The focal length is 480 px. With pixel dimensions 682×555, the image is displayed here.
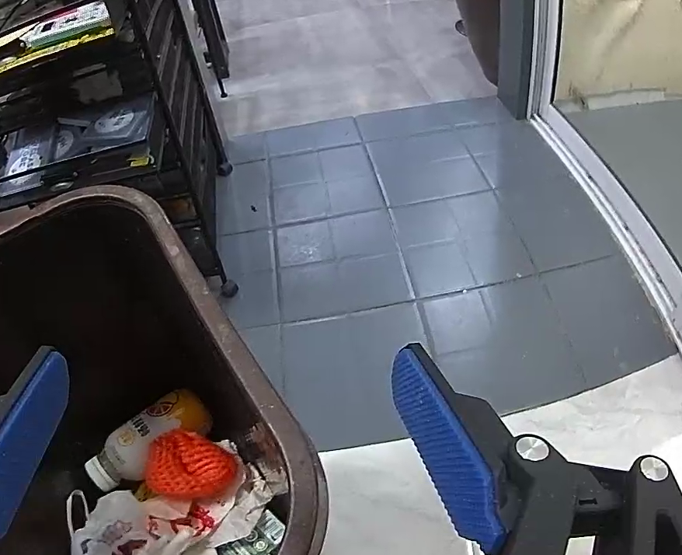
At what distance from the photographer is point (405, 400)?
0.114m

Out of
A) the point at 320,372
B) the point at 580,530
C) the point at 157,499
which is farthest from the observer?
the point at 320,372

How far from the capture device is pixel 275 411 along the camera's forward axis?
200 millimetres

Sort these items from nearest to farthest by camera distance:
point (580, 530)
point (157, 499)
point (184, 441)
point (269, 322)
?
1. point (580, 530)
2. point (157, 499)
3. point (184, 441)
4. point (269, 322)

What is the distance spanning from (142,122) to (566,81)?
3.989 ft

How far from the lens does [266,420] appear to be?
0.198m

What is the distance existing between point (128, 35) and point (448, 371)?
83.8 centimetres

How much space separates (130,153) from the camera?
0.693 meters

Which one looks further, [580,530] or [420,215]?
[420,215]

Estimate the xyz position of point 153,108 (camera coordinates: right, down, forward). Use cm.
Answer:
(-30.4, -28.0, 71.2)

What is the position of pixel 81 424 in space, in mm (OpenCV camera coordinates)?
(-260, 161, 428)

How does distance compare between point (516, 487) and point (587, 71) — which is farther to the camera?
point (587, 71)

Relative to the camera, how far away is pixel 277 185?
135.5 centimetres

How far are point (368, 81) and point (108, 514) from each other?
1.928 metres

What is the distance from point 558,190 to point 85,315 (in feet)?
3.973

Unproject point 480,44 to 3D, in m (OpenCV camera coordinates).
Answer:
(0.612, -0.910, 1.733)

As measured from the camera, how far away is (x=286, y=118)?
1775 millimetres

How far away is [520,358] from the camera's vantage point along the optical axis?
920 mm

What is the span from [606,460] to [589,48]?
1117 mm

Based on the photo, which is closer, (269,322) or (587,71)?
(269,322)

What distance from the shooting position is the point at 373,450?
0.797 m

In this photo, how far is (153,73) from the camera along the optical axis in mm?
665

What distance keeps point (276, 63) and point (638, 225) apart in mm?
1781
